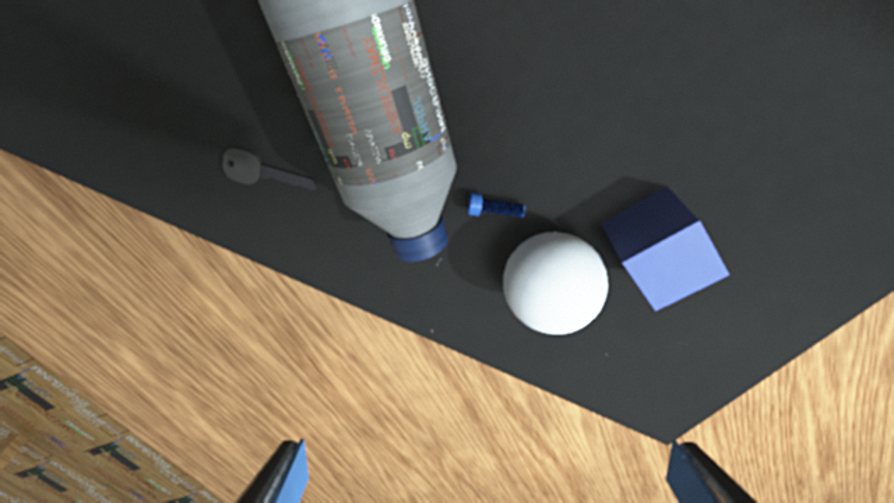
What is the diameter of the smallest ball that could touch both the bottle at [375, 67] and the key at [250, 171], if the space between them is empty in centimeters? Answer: 3
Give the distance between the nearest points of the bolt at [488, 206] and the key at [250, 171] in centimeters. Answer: 9
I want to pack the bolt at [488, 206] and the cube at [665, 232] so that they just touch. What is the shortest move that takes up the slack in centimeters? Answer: 5
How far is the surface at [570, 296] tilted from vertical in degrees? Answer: 67
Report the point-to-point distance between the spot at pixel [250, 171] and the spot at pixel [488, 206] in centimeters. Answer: 13
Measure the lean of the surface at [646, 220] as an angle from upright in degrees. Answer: 0
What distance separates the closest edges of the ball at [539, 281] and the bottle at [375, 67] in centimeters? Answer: 4
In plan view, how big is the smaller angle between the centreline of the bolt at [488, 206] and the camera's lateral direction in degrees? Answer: 8
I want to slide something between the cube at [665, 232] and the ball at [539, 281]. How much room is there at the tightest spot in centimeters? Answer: 1
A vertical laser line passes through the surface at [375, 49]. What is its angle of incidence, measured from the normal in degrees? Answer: 27
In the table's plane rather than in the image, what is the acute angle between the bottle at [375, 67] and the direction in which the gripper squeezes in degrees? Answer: 76
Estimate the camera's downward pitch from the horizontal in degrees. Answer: 57
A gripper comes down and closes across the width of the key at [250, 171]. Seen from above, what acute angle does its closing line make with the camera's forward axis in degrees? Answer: 18
